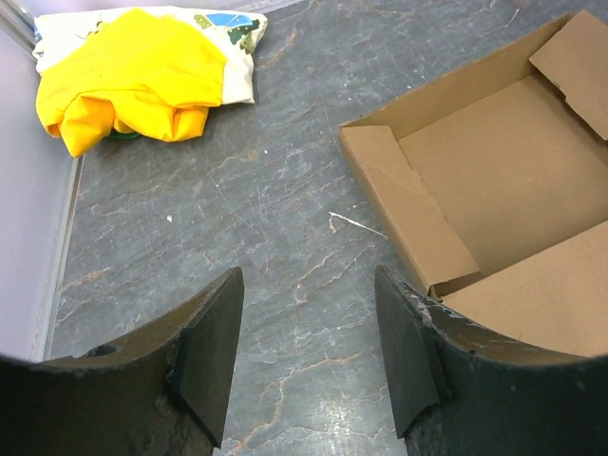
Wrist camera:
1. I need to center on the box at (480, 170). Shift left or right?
right
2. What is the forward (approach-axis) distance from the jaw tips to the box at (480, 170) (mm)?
205
